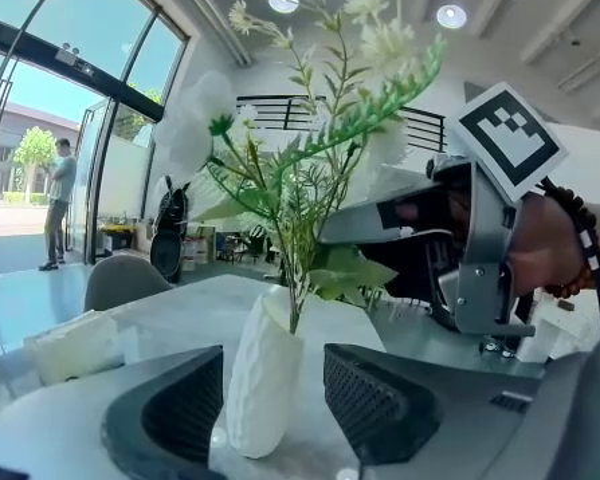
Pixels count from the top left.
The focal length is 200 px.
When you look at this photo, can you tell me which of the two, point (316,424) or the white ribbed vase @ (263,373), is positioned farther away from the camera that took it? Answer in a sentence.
Depth comparison of point (316,424) and the white ribbed vase @ (263,373): the farther is point (316,424).
